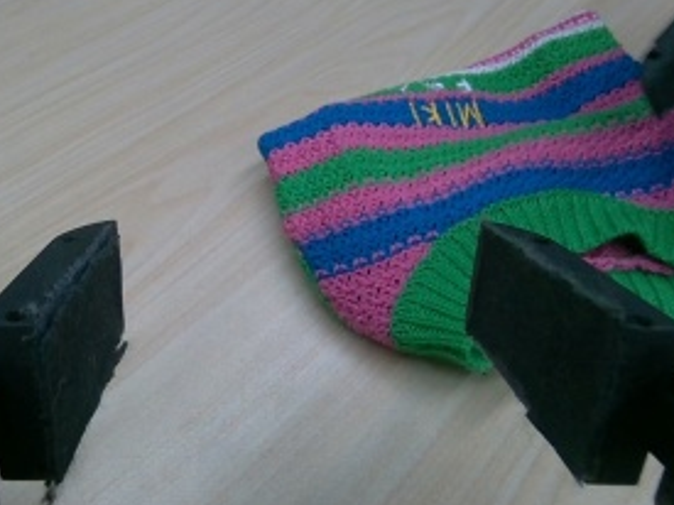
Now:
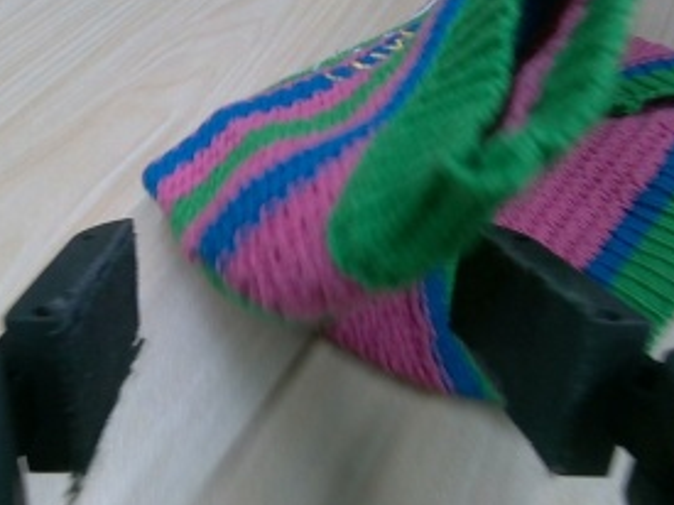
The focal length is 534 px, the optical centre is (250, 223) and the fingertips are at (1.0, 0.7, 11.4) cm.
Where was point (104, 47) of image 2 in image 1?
[278, 59]
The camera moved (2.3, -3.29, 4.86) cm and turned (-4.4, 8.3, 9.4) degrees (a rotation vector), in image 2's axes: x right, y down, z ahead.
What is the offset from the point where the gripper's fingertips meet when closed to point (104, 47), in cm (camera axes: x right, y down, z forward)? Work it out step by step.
Match in image 1: (278, 59)
Lens distortion: small
With the camera's turn undone = (278, 59) rotated by (4.4, -8.3, -9.4) degrees = (169, 16)
Parallax in x = 169 − 104 = 65 px
Pixels from centre = 169 − 250 = -81 px
Depth = (focal length × move right − pixels from centre × move ahead) / parallax = (534 × 2.3 − (-81) × 4.86) / 65 = (1228.2 − (-393.66)) / 65 = 1621.86 / 65 = 25.0 cm
Right of the camera = (x − centre x) × depth / focal length = (104 − 250) × 25.0 / 534 = -6.8 cm
Down from the camera = (y − centre y) × depth / focal length = (47 − 223) × 25.0 / 534 = -8.2 cm
From the fingertips = (right, down, depth) − fingertips = (-6.8, -8.2, 25.0) − (1.0, 0.7, 11.4) = (-7.8, -8.9, 13.6) cm
Between the fingers? no
